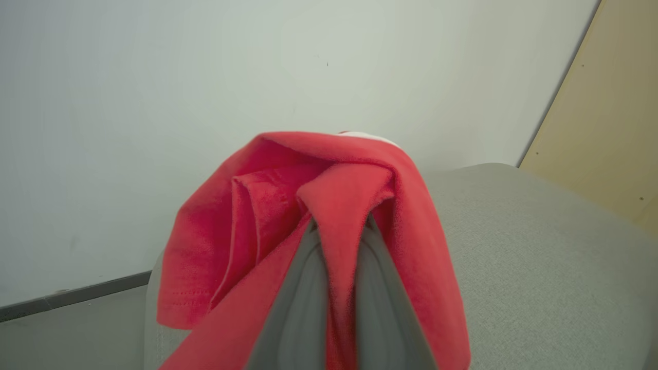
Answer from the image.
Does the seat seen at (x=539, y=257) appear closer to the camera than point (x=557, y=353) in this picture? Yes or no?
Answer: no
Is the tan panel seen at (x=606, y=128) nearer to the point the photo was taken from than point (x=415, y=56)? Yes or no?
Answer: no
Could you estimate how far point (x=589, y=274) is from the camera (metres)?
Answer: about 0.381 m
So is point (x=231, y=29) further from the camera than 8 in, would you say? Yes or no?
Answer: yes
